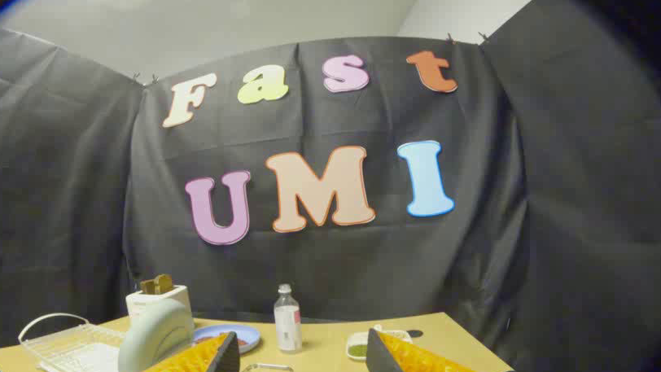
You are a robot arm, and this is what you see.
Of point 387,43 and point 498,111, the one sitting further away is point 387,43.
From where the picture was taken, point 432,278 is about 77.9 cm away.
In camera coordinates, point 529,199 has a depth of 75.8 cm.
